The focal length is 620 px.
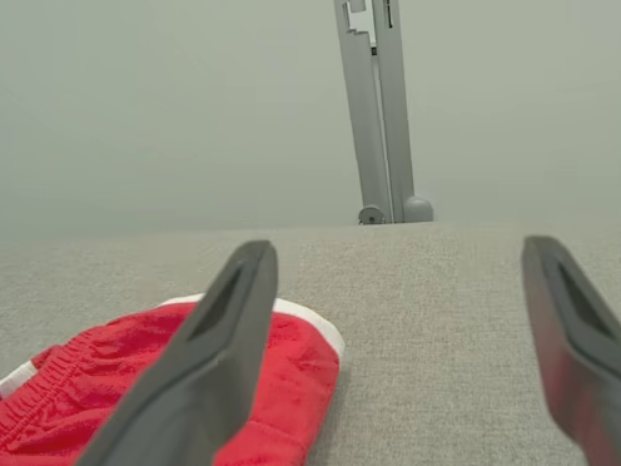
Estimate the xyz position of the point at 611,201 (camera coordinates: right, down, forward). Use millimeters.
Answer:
(384, -41, 754)

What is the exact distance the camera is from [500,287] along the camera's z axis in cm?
37.6

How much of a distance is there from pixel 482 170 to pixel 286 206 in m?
0.269

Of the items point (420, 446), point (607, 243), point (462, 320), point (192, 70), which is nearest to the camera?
point (420, 446)

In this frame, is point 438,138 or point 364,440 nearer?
point 364,440

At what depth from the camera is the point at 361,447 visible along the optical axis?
281mm

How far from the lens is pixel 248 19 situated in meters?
0.752

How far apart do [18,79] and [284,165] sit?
0.373 meters

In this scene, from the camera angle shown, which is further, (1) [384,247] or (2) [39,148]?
(2) [39,148]

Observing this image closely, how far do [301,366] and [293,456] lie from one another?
0.149ft

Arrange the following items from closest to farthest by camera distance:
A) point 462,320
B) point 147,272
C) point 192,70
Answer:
point 462,320 → point 147,272 → point 192,70

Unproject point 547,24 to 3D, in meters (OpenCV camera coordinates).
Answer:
(0.274, -0.242, 0.681)

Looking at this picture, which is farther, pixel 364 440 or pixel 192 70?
pixel 192 70

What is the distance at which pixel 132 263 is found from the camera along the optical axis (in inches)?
19.48

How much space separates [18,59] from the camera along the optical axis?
2.756 feet

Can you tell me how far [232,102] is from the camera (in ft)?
2.642

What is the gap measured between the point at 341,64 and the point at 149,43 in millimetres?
244

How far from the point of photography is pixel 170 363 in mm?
85

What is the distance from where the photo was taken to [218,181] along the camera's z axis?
0.860 meters

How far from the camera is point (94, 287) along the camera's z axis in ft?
1.507

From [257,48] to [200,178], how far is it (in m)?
0.200

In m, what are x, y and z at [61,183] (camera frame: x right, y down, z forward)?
(-0.351, -0.071, 0.914)

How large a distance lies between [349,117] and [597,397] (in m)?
0.728
